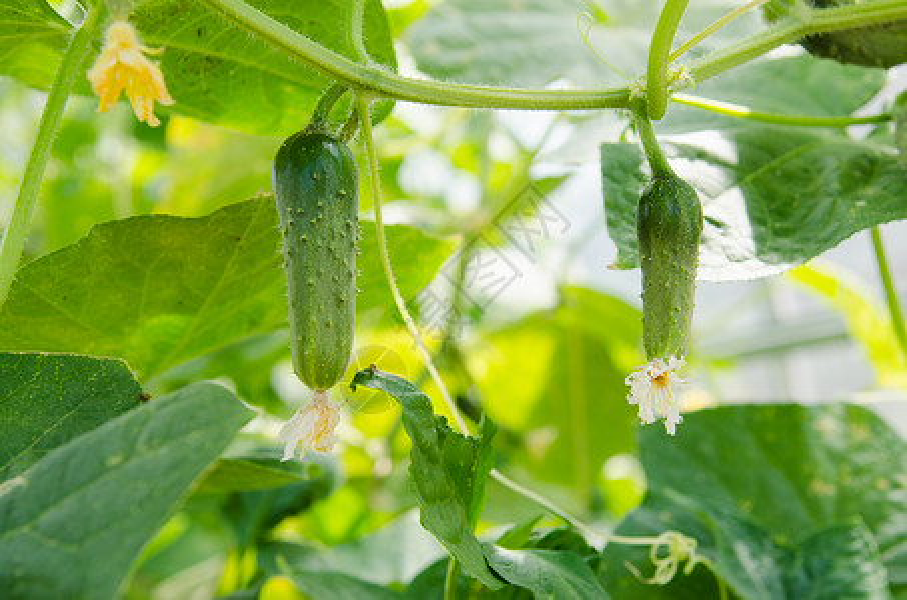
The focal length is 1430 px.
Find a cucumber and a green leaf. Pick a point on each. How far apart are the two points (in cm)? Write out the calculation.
Cucumber: at (319, 251), depth ~ 44.2 cm
Green leaf: at (439, 471), depth ~ 47.3 cm
Offset in the image plane ~ 8.1 cm
Depth offset = 47.3 - 44.2 = 3.1 cm
Distance = sqrt(offset in the image plane**2 + depth offset**2) = sqrt(8.1**2 + 3.1**2) = 8.7 cm
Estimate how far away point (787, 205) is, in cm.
57.3
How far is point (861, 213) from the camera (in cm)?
55.3
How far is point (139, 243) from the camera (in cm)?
53.6
